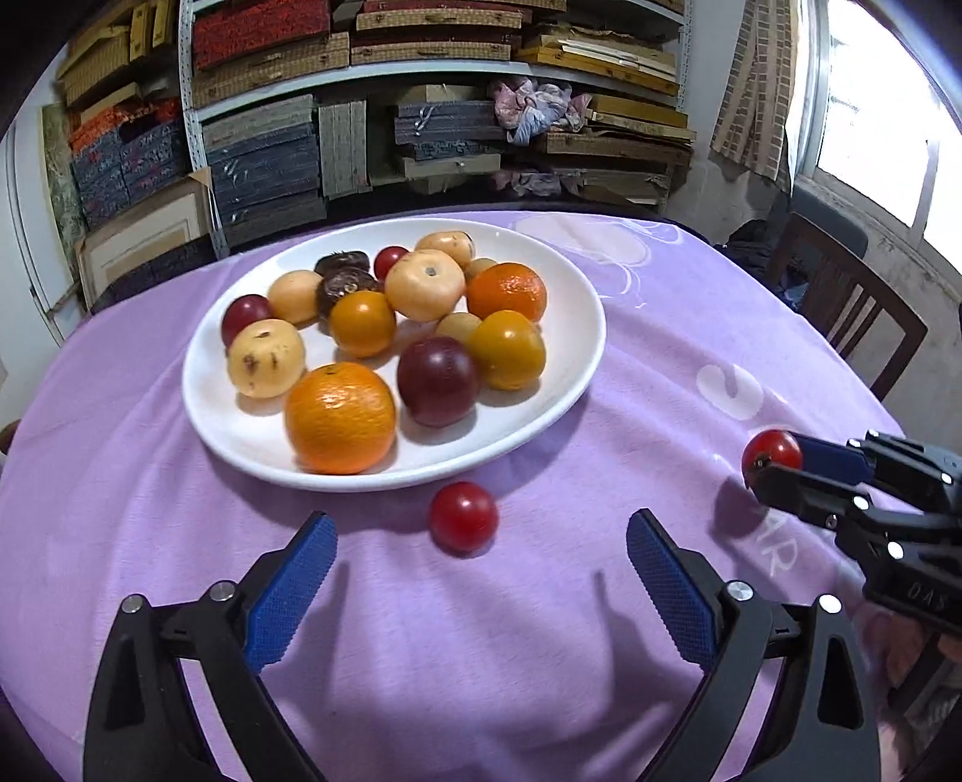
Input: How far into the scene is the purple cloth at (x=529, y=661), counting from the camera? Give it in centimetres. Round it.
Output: 11 cm
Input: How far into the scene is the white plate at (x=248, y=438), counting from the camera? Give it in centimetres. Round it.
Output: 16 cm
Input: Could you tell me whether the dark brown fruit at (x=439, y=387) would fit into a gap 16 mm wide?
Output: no
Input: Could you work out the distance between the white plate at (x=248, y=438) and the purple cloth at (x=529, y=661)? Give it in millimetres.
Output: 163 mm
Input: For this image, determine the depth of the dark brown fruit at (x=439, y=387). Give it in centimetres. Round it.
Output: 15 cm
